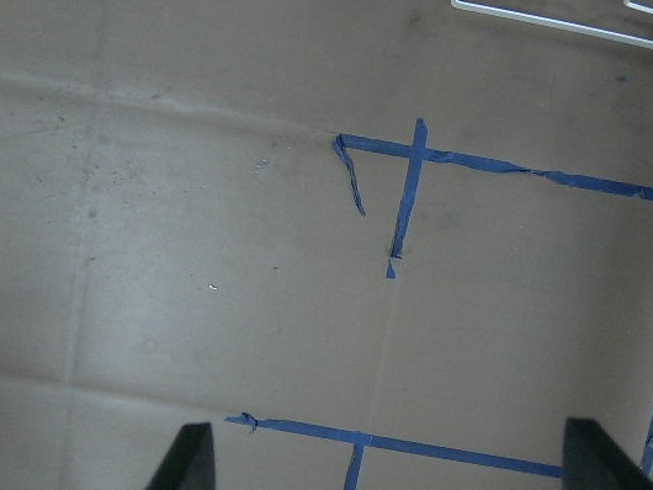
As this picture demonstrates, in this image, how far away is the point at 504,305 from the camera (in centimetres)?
46.2

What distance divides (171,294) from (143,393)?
8.8cm

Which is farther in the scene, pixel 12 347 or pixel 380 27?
pixel 12 347

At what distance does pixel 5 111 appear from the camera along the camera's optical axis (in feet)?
1.48

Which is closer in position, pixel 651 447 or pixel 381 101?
pixel 381 101

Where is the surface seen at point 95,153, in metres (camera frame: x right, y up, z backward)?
(-0.182, 0.072, -0.455)

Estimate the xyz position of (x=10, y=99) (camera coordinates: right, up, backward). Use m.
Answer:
(-0.247, 0.114, -0.450)

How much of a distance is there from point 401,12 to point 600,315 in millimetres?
289

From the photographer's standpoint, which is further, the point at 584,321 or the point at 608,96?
the point at 584,321

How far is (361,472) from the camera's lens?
489mm

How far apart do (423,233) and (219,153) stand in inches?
6.81

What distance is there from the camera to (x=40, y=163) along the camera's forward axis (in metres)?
0.46

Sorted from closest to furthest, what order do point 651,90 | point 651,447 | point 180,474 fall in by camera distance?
point 180,474, point 651,90, point 651,447

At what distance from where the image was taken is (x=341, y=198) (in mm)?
454

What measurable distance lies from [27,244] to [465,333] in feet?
1.18

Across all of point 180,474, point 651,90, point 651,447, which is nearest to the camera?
point 180,474

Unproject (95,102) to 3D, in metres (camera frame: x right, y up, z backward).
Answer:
(-0.180, 0.111, -0.448)

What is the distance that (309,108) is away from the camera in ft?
1.46

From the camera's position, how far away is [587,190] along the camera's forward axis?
44.6 centimetres

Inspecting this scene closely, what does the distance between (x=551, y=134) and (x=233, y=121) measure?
0.25 meters

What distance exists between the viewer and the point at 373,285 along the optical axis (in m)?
0.46

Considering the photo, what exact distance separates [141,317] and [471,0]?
361 millimetres

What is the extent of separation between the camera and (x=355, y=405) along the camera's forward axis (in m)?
0.48
